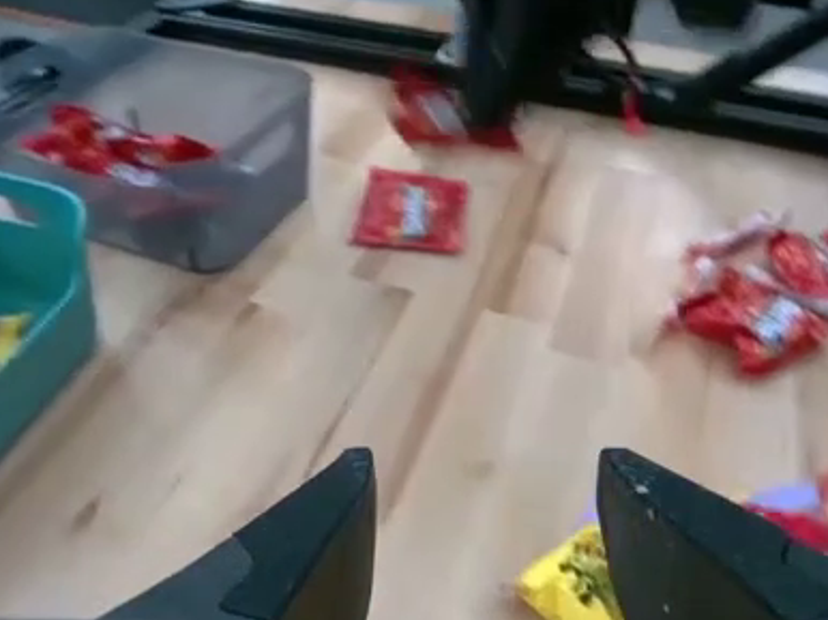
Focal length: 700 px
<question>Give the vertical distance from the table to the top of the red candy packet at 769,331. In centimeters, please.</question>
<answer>~1.8 centimetres.</answer>
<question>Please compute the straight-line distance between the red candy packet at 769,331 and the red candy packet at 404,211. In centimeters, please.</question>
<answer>~24.3 centimetres.</answer>
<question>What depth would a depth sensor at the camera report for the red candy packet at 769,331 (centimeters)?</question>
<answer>~38.3 centimetres.</answer>
